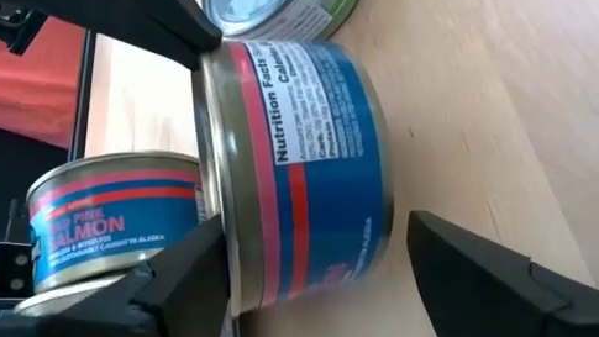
The camera is separated from the blue-and-red labelled tin seen at (x=308, y=156) by 4 in.
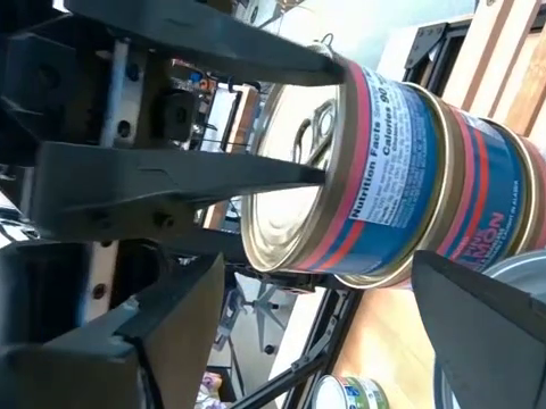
The camera is separated from the point at (x=388, y=55) by 24 in.
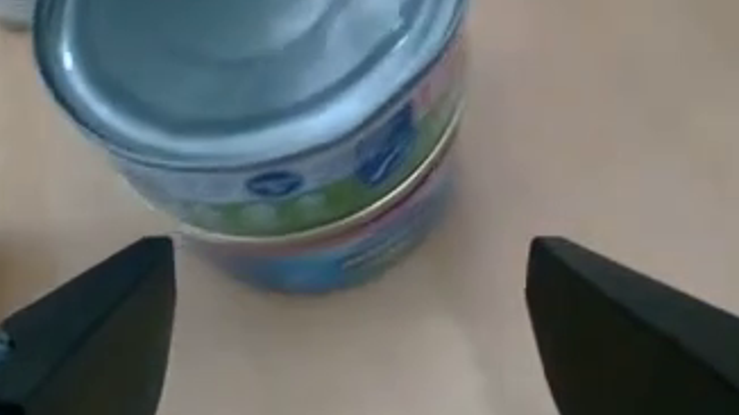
The camera is separated from the point at (x=313, y=134) by 5 in.
